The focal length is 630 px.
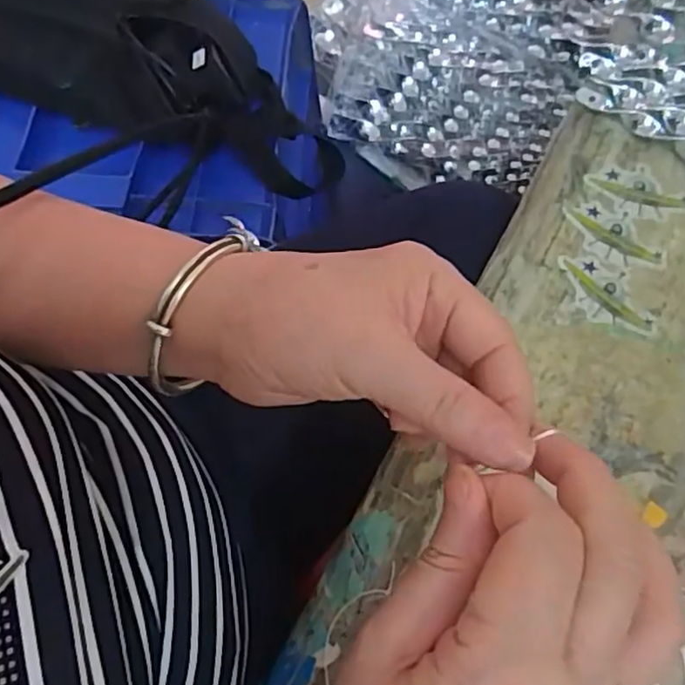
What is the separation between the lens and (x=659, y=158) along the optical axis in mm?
355

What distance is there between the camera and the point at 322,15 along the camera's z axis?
0.805 meters

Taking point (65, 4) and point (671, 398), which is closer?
point (671, 398)

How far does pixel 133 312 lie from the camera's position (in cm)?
21.6

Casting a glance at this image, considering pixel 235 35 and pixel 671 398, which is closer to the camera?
pixel 671 398

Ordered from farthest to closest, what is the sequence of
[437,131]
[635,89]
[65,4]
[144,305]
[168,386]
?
[437,131] > [65,4] > [635,89] > [168,386] > [144,305]

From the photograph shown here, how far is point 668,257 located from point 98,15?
47.9cm

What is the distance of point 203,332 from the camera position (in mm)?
213

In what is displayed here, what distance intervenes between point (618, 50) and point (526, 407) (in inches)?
10.71

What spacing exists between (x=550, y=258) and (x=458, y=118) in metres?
0.427

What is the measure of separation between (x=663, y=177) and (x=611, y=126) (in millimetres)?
43

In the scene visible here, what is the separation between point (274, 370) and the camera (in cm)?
20.7

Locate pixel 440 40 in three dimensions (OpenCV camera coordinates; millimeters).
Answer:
(113, -346, 710)

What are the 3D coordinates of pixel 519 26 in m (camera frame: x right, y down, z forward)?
(0.205, -0.364, 0.709)

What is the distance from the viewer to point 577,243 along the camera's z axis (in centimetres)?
34.4

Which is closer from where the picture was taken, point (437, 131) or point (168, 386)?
point (168, 386)

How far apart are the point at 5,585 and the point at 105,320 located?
0.278 ft

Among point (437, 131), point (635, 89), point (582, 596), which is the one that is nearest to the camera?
point (582, 596)

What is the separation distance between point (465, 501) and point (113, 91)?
0.461 metres

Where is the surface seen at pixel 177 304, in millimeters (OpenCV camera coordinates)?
(-54, -13, 213)

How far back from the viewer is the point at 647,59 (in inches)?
14.06

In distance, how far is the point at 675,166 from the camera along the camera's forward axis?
0.351 meters

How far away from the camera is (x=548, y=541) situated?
161 millimetres
